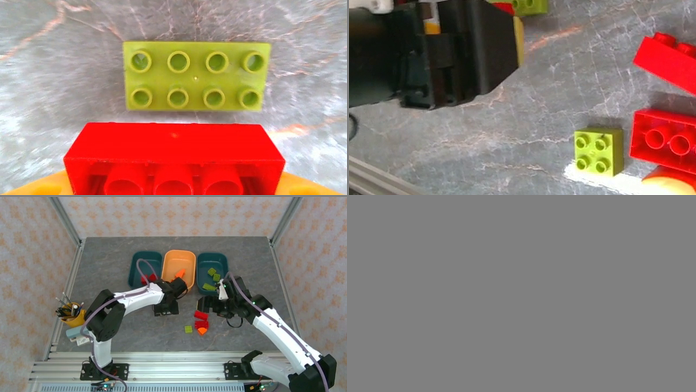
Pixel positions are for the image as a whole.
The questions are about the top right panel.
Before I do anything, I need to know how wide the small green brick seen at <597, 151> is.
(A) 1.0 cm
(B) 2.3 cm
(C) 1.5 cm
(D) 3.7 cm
D
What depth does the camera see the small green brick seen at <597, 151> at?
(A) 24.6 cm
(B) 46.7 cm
A
